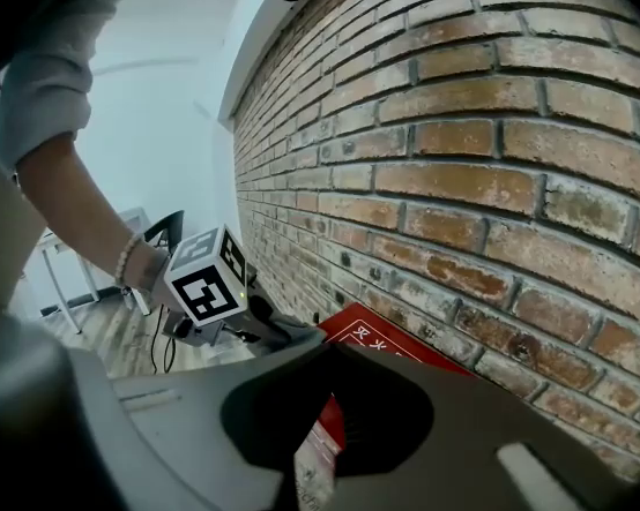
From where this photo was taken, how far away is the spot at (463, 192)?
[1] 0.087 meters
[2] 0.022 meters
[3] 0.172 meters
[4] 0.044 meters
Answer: [3] 0.172 meters
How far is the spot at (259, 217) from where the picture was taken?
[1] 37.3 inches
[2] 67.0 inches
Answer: [1] 37.3 inches
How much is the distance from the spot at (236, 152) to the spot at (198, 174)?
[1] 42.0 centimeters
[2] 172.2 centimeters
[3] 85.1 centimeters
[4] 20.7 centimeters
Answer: [1] 42.0 centimeters
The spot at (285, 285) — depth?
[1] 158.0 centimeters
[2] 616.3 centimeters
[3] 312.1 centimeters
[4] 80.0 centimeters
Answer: [4] 80.0 centimeters
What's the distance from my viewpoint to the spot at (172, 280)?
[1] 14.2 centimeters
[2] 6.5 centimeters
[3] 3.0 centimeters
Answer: [1] 14.2 centimeters
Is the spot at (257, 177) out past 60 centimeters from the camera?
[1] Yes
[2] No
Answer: [1] Yes
